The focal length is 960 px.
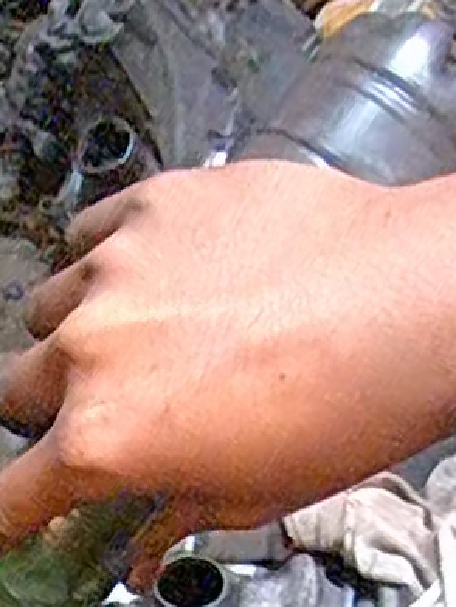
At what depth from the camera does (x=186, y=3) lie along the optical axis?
1240mm

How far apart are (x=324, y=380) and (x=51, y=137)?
114.4cm

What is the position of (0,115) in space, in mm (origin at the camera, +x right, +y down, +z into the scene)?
(-321, -264, 1354)

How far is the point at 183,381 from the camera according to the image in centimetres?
22.6

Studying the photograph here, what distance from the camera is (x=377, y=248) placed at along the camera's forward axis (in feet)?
0.769

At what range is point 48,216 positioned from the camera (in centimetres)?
141.6

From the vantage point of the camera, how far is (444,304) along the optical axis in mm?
227

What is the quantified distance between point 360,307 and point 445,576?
669mm

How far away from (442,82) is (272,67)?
1.123 meters

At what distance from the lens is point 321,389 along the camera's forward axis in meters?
0.226

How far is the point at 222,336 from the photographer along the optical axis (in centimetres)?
22.9

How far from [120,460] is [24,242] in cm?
129.3

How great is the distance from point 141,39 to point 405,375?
1.054m

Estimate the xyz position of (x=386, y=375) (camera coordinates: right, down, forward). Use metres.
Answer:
(0.036, 0.017, 0.226)

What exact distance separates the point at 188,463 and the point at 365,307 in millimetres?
55

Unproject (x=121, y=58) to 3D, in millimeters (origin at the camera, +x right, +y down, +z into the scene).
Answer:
(-133, -301, 1214)

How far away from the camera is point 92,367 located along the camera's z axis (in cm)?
23.1

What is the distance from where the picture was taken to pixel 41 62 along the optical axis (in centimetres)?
126.7
